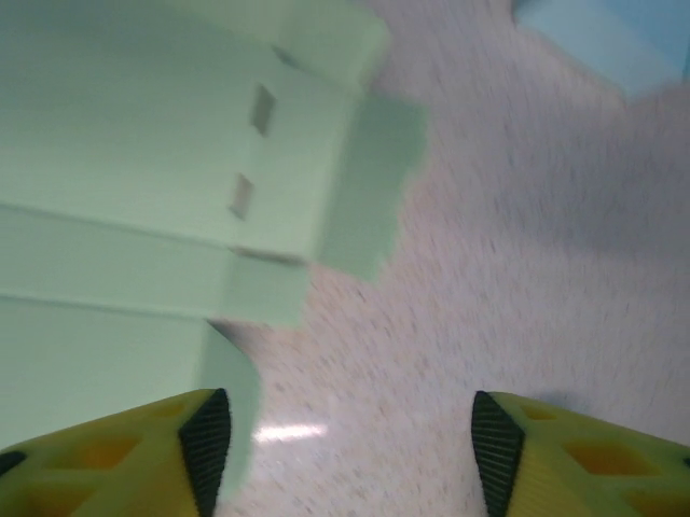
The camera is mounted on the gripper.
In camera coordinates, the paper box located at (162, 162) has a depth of 0.205 m.
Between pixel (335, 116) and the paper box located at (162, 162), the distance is 0.099 m.
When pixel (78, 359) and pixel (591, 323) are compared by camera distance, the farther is pixel (591, 323).
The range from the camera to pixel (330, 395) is 0.262 m.
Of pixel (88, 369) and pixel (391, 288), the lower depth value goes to pixel (88, 369).
